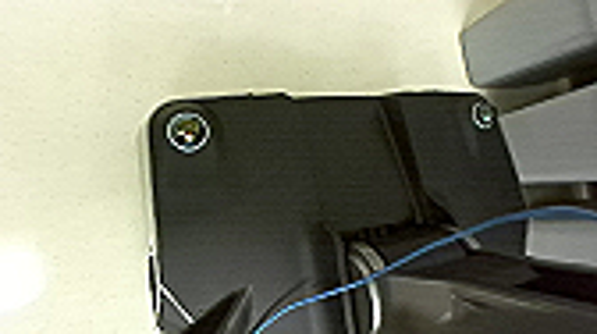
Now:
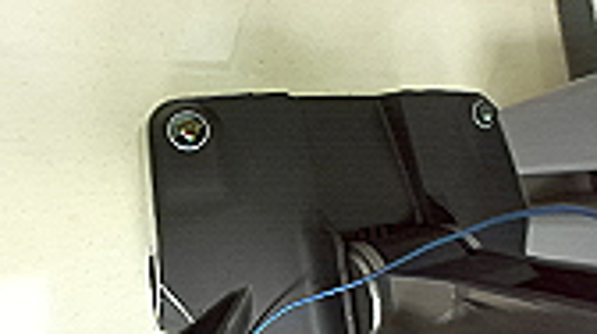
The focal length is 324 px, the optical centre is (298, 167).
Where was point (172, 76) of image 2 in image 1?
[171, 76]
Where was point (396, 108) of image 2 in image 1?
[395, 109]
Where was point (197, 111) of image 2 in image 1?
[196, 112]
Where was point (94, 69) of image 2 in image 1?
[93, 69]
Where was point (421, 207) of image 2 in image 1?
[420, 208]
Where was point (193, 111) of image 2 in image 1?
[193, 112]
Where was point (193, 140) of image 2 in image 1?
[193, 140]
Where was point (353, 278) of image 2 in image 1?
[353, 279]
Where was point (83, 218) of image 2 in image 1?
[82, 219]
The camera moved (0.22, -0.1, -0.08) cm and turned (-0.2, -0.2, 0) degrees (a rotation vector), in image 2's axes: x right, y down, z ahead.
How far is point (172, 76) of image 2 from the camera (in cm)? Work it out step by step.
Same point in image 1: (171, 76)
Lens distortion: small
Without the rotation = (171, 76) rotated by (0.2, 0.2, 0) degrees = (172, 75)
Disparity in y = 75 - 76 = -1 px, too small to triangulate
Estimated depth ~ 73.6 cm
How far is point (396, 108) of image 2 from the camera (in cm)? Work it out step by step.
Same point in image 1: (395, 109)
Lens distortion: small
Without the rotation = (395, 109) rotated by (0.2, 0.2, 0) degrees = (396, 108)
Disparity in x = 396 - 396 = 0 px, too small to triangulate
Estimated depth ~ 58.1 cm
